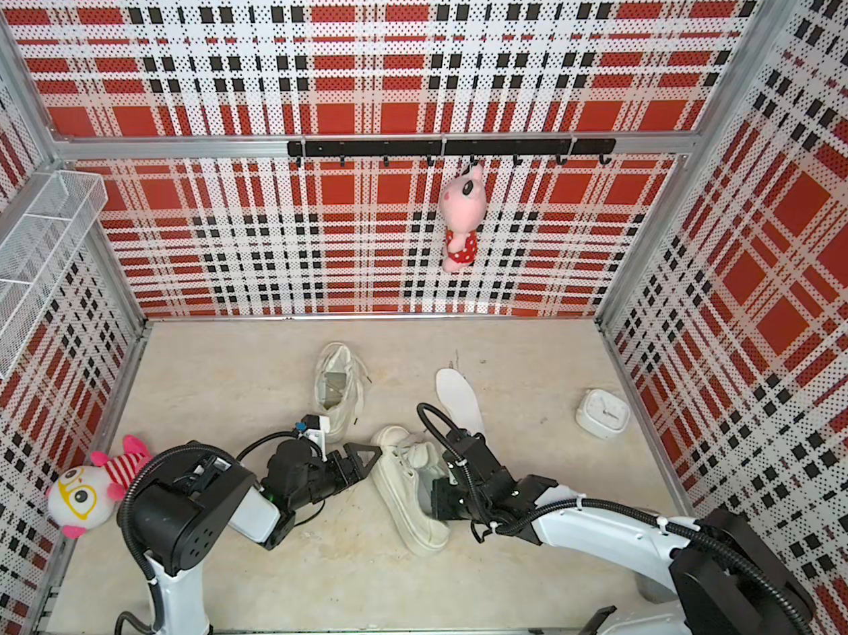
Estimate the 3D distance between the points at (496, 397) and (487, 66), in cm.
64.0
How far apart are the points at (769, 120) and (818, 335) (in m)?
0.358
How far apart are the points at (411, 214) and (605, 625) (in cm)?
81.5
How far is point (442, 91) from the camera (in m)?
0.860
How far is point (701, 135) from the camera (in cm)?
89.2
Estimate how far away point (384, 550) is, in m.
0.871
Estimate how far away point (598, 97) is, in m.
0.864
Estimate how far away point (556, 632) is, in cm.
80.6
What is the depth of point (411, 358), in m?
1.160
